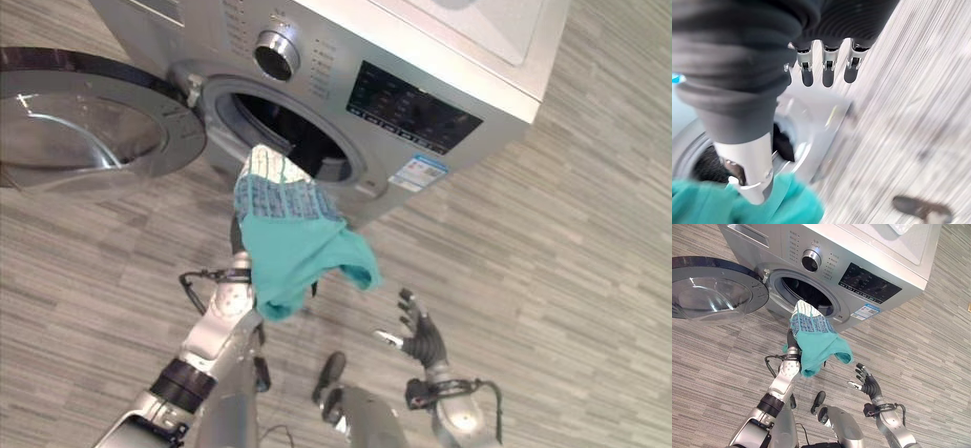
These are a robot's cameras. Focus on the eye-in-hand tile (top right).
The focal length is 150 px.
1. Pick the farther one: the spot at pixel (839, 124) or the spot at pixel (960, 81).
the spot at pixel (839, 124)
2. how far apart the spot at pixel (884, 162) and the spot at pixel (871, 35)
60.8 cm
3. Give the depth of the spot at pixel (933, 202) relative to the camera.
49.3 cm
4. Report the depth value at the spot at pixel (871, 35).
8.8 cm
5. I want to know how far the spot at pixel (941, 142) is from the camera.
49.3 cm
